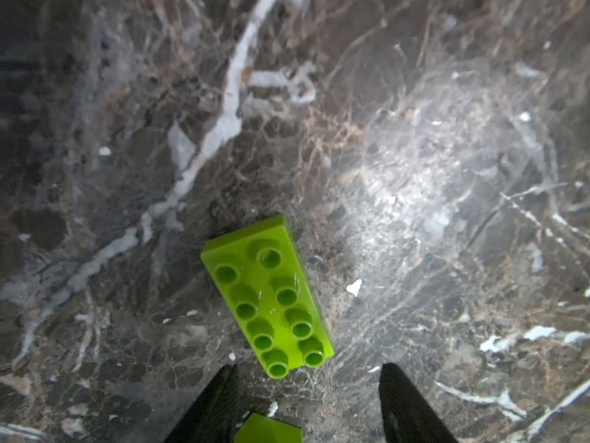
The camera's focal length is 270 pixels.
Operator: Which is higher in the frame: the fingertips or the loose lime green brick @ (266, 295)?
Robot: the loose lime green brick @ (266, 295)
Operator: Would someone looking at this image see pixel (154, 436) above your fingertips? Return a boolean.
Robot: false
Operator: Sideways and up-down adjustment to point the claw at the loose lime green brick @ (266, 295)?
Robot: left by 1.5 centimetres; up by 2.0 centimetres
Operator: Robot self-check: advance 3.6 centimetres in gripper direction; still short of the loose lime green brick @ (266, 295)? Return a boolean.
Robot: false
